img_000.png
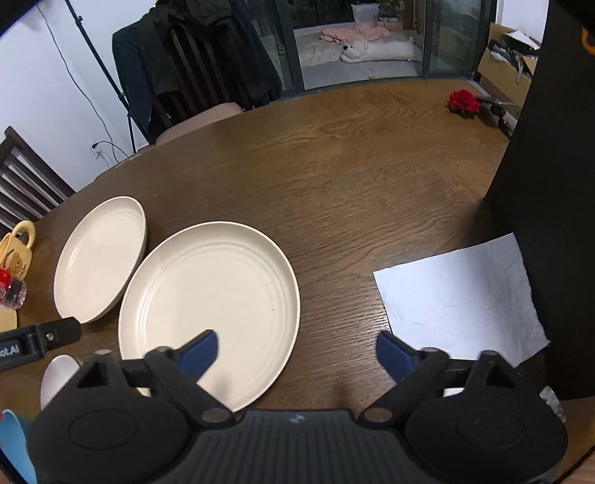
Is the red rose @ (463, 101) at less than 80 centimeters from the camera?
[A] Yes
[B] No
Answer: [A]
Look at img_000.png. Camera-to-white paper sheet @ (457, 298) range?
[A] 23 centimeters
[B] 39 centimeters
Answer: [A]
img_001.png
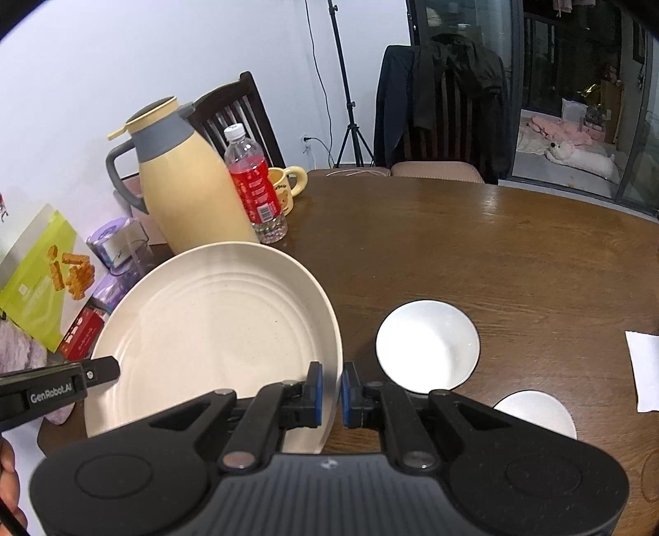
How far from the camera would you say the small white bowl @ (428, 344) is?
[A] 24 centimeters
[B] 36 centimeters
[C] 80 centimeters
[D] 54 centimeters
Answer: [B]
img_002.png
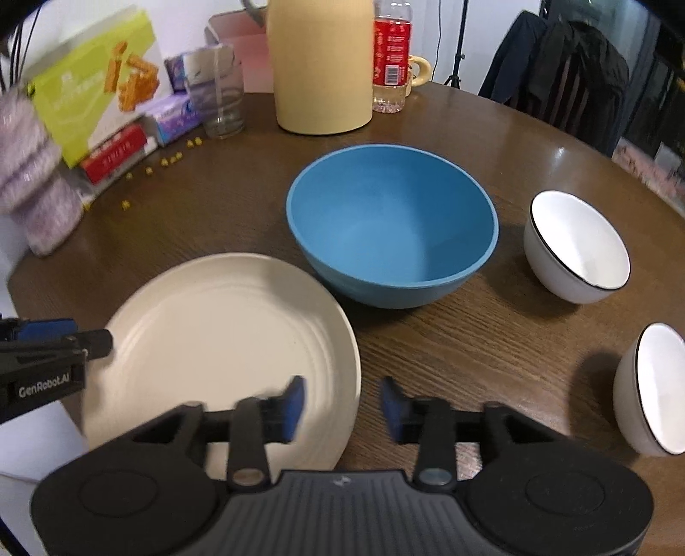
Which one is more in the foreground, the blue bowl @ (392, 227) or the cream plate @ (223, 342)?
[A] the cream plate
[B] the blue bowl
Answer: [A]
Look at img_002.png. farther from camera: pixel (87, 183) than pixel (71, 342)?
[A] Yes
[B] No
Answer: [A]
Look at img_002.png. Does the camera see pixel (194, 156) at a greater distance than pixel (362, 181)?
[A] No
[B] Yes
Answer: [B]
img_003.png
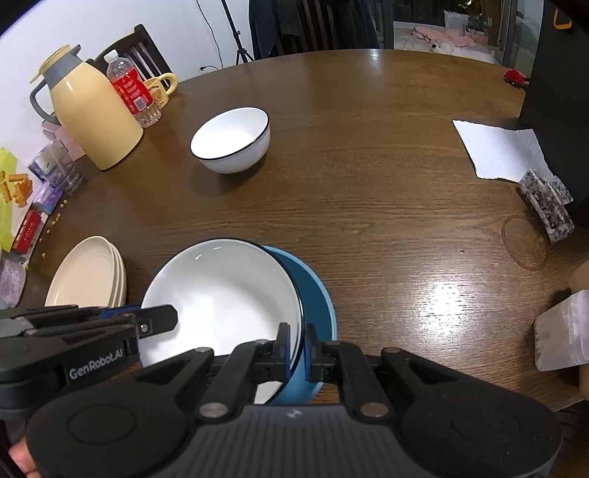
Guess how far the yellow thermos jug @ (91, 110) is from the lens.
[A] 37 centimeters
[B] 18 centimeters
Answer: [A]
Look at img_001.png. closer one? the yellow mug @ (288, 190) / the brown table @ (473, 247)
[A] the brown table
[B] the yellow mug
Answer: [A]
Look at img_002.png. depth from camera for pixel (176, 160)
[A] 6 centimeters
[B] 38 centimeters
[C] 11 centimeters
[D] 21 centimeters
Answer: [B]
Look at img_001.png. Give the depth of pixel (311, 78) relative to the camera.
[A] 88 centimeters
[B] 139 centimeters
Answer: [B]
